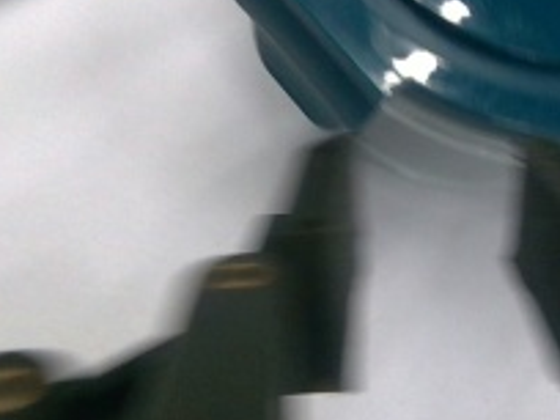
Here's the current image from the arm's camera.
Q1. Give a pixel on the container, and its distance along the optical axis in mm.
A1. (509, 1), 133 mm

